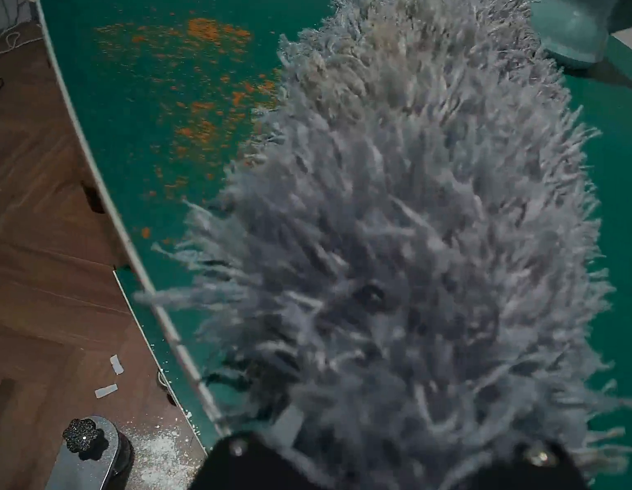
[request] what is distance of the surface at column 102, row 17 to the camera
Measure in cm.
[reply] 21.4
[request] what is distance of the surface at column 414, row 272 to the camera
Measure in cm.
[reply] 7.7
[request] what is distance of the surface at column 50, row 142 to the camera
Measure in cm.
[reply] 126.3
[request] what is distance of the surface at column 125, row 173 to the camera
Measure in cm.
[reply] 14.5
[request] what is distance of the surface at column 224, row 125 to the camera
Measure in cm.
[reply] 17.0
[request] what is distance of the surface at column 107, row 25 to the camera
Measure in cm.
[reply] 20.8
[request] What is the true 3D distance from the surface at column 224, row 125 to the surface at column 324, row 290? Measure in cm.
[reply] 11.3
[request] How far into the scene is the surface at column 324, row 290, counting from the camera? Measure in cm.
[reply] 8.1
